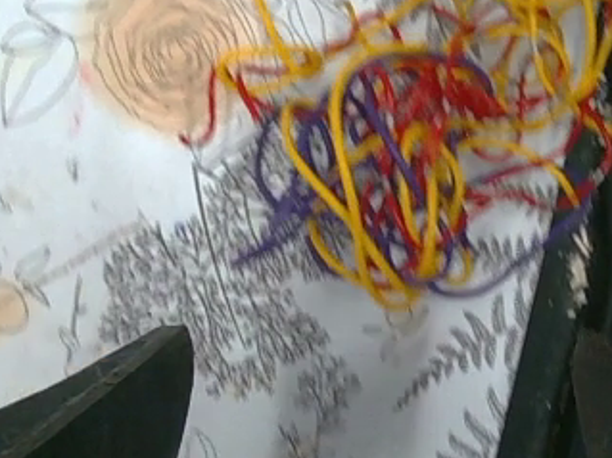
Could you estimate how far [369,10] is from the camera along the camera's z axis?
195mm

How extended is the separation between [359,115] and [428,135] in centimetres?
1.8

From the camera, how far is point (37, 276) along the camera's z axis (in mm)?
196

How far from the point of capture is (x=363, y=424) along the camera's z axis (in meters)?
0.21

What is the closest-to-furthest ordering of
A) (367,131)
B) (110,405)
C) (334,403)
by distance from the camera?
1. (110,405)
2. (367,131)
3. (334,403)

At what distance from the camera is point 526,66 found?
201mm

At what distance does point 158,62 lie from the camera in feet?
0.63

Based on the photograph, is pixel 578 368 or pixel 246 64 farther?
pixel 246 64

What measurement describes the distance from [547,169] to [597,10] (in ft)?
0.15

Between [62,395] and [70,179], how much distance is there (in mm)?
96

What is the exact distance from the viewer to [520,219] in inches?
8.17

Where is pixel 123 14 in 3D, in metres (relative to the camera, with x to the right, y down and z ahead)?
(-0.043, -0.052, 0.189)

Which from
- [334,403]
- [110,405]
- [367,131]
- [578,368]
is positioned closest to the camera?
[110,405]

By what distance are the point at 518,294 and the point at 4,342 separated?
138mm

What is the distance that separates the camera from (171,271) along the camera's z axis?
0.655 ft

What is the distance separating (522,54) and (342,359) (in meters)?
0.10

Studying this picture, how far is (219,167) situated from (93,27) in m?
0.04

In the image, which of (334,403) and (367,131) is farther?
(334,403)

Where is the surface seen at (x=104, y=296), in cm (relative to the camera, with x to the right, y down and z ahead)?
(-5.1, 1.7, 19.9)

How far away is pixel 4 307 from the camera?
197 mm

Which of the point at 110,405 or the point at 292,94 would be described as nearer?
the point at 110,405

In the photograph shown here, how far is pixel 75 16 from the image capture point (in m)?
0.19

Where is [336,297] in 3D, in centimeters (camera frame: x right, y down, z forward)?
(0.9, 1.9, 20.5)
